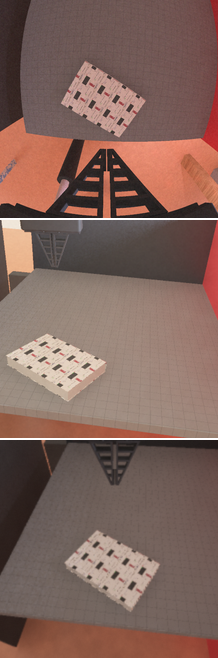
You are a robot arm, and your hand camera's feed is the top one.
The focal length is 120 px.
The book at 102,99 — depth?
roughly 38.5 cm

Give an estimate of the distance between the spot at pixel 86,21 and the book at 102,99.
roughly 28.6 cm

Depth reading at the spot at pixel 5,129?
roughly 111.5 cm

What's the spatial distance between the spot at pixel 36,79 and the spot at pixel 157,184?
roughly 193.2 cm

